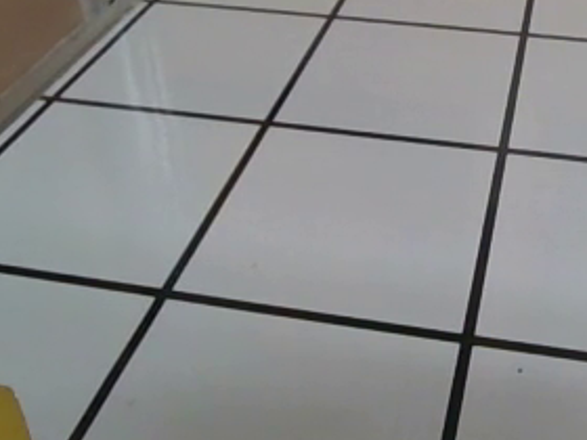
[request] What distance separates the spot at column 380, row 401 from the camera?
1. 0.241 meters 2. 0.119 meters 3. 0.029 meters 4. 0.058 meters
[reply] 1
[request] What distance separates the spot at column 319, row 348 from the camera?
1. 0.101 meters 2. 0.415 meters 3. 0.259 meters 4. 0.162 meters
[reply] 3
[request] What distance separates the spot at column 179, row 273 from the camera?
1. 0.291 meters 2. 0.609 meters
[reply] 1
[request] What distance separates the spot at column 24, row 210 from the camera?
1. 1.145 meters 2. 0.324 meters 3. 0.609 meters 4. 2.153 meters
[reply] 2
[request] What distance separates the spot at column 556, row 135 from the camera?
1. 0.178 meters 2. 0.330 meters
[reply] 2
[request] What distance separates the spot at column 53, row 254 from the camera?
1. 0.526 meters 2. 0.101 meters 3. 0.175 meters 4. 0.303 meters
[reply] 4
